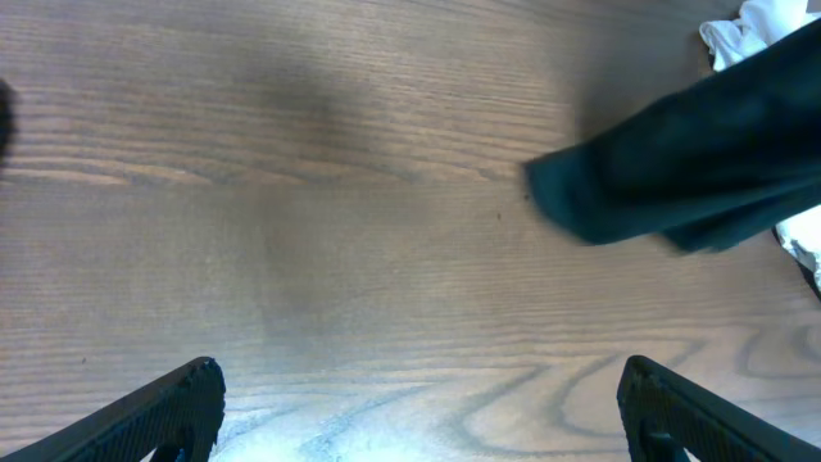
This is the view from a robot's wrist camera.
The black garment seen at [676, 196]: how far in front of the fingers, along the direction the hand points? Approximately 11.2 inches
left or right of the jaws: the black garment seen at [676, 196] Right
